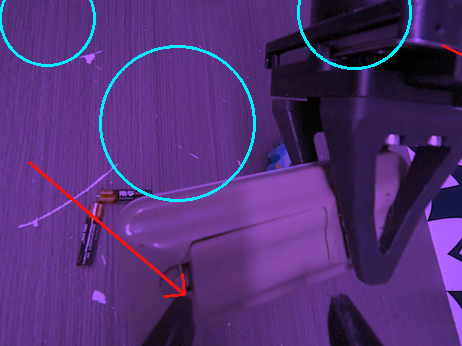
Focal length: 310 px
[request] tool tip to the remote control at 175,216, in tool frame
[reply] To land the fingertips on the remote control at 175,216, translate the gripper 2.9 cm to the left, 1.5 cm up and 2.2 cm forward.
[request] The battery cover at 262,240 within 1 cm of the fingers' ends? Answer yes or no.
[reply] No.
